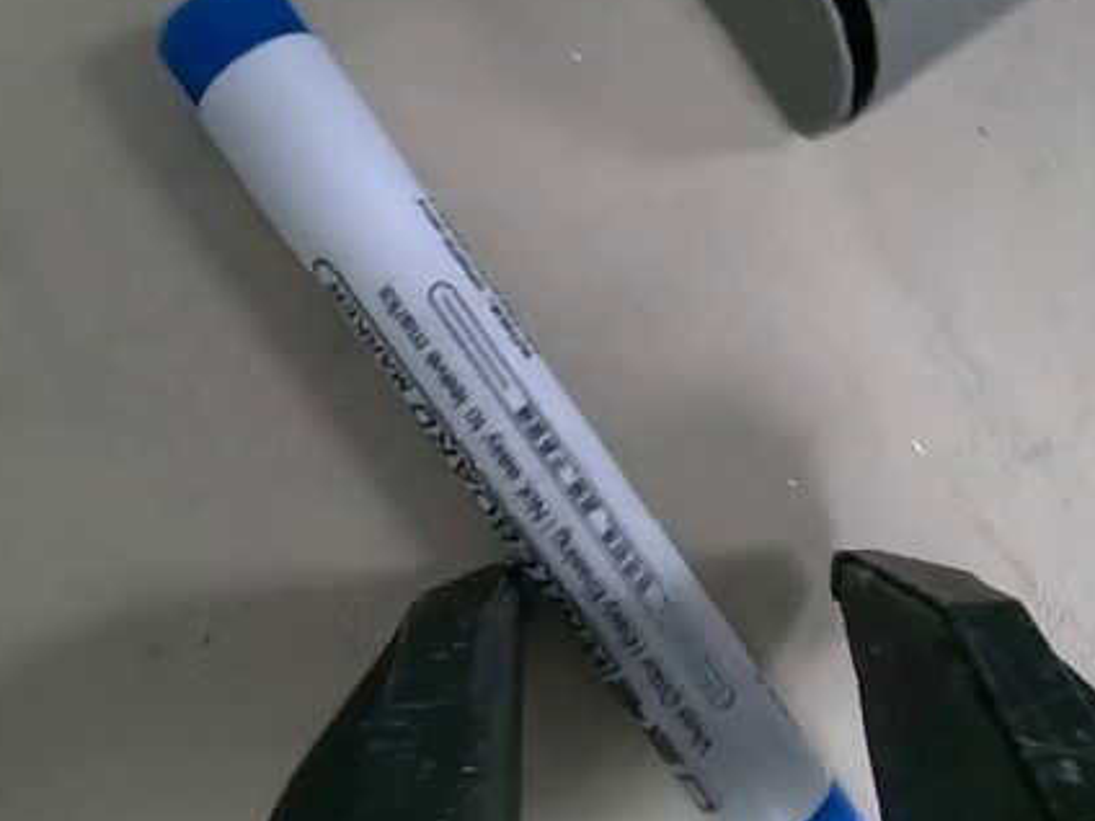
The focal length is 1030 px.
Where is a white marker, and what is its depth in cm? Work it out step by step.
Position in the image: (308, 148)
Edges: (509, 539), (615, 465)
Span in pixels = √((615 − 509)² + (539 − 465)²) = 129 px
Actual span ≈ 1.3 cm
Distance from the camera = focal length × actual span / span in pixels = 1030 × 1.3 / 129 = 10.4 cm
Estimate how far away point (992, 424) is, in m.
0.120
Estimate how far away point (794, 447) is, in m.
0.116
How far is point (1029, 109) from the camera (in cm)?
11.9
